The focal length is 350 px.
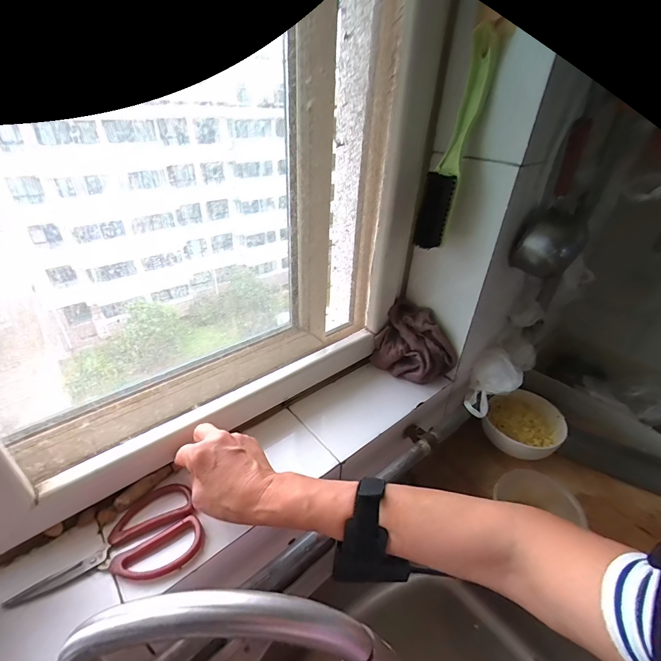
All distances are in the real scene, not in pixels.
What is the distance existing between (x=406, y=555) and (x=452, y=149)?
0.43 meters

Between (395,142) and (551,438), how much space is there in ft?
1.79

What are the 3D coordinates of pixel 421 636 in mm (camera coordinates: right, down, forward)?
(151, 508, 586)

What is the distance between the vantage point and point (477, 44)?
1.232 ft

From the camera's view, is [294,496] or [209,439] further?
[209,439]

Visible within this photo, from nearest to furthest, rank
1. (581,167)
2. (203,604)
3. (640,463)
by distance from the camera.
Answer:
(203,604), (581,167), (640,463)

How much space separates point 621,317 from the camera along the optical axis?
73.8cm

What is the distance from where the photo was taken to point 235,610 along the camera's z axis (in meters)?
0.16

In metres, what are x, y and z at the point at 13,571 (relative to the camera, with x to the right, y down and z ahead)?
(-0.299, 0.228, 0.333)

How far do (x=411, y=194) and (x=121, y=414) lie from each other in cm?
45.1

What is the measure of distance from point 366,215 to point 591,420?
0.58 meters

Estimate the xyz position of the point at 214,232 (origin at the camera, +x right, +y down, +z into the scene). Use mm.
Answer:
(-154, -131, 470)

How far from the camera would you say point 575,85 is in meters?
0.40

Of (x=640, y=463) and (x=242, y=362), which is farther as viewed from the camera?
(x=640, y=463)

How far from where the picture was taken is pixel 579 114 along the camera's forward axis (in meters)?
0.40

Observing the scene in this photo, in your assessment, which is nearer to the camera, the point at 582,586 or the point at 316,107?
the point at 582,586

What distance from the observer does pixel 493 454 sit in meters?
0.62

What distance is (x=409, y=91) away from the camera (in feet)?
1.28

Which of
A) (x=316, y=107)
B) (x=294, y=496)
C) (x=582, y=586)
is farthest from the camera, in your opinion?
(x=316, y=107)

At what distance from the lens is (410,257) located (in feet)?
1.82

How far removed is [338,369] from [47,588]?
42.6cm

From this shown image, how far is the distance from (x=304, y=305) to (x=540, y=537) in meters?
0.40

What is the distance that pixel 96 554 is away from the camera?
0.35 metres
